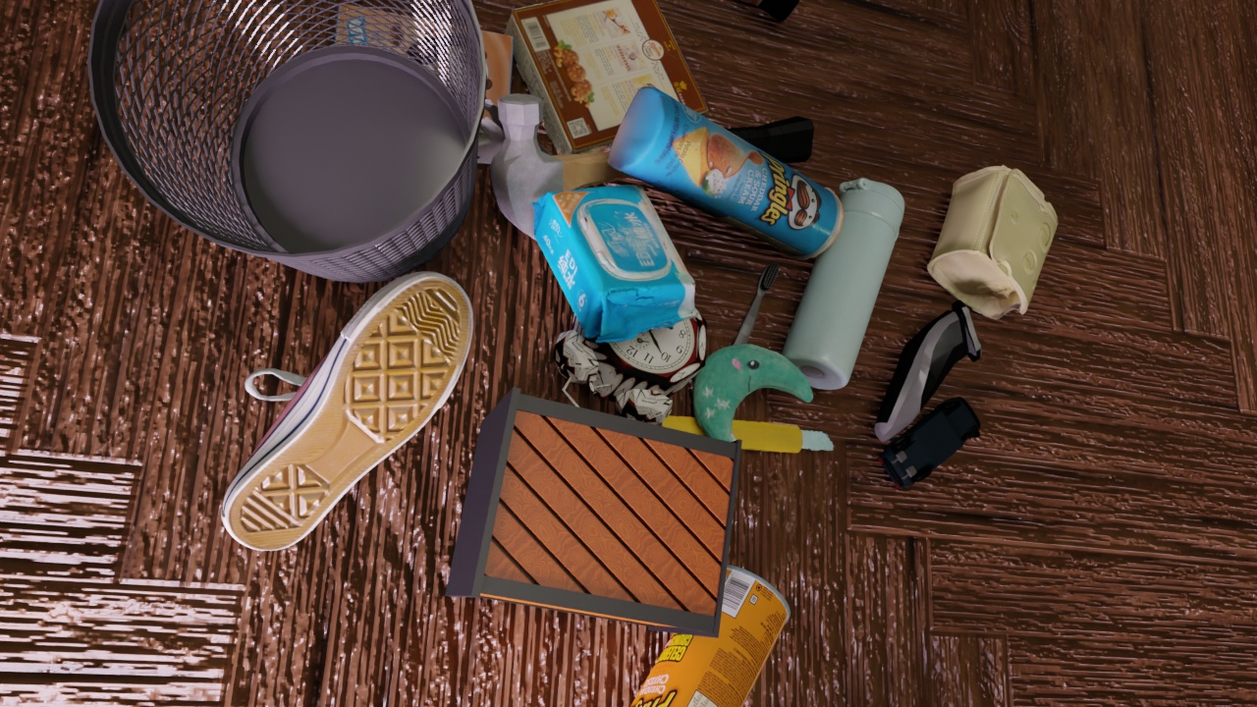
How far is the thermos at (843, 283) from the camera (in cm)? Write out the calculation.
Opposite edges: (877, 181), (809, 384)
Physical span across the line of sight ≈ 20.1 cm
Span in the image = √((877 − 809)² + (384 − 181)²) = 214 px
Focal length ≈ 900 px
Depth = focal length × physical span / span in the image = 900 × 20.1 / 214 = 84.5 cm
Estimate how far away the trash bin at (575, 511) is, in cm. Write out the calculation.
Opposite edges: (466, 489), (731, 532)
Physical span across the line of sight ≈ 20.2 cm
Span in the image = √((731 − 466)² + (532 − 489)²) = 268 px
Depth = focal length × physical span / span in the image = 900 × 20.2 / 268 = 67.8 cm
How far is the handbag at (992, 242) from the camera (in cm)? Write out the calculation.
Opposite edges: (1019, 169), (971, 310)
Physical span across the line of sight ≈ 14.9 cm
Span in the image = √((1019 − 971)² + (310 − 169)²) = 149 px
Depth = focal length × physical span / span in the image = 900 × 14.9 / 149 = 90.0 cm
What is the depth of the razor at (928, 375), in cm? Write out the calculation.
Opposite edges: (873, 429), (975, 331)
Physical span across the line of sight ≈ 13.4 cm
Span in the image = √((975 − 873)² + (429 − 331)²) = 141 px
Depth = focal length × physical span / span in the image = 900 × 13.4 / 141 = 85.5 cm
